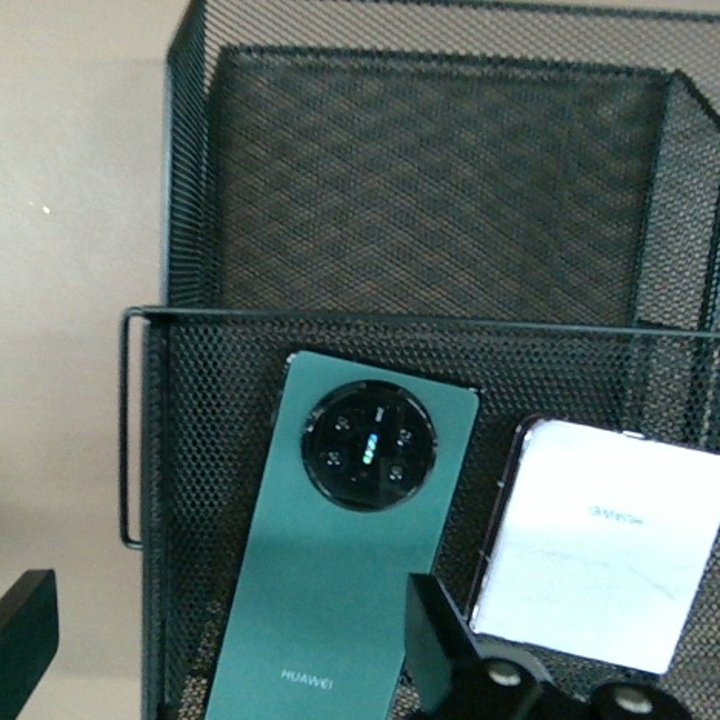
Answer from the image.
The physical width of the white-pink phone seen at <603, 543> comes out to 7.5 cm.
distance from the white-pink phone seen at <603, 543> to the dark green phone seen at <334, 571> is roughly 9.6 cm
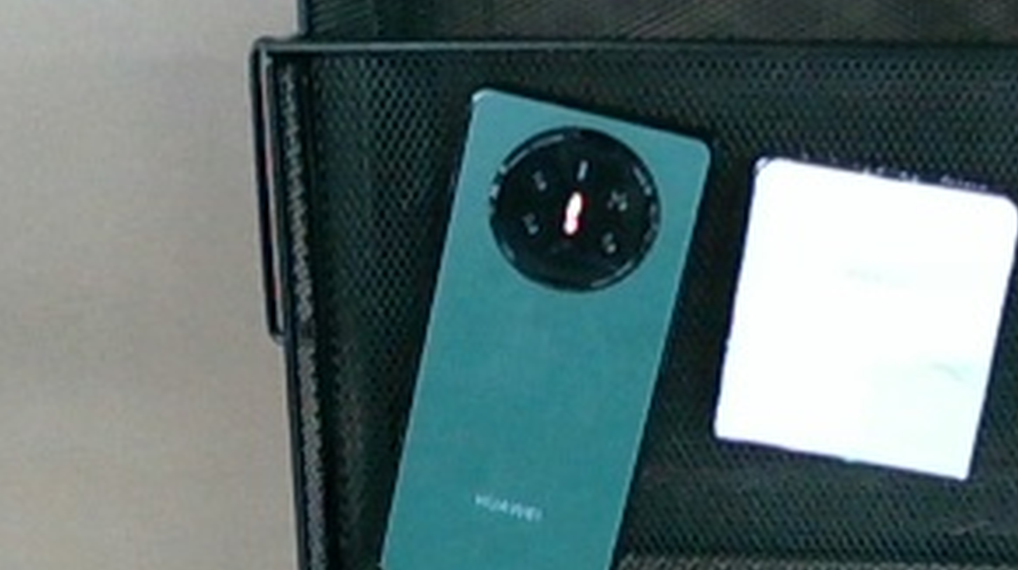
distance from the white-pink phone seen at <872, 316> to the green phone seen at <550, 358> is roughly 9.3 cm
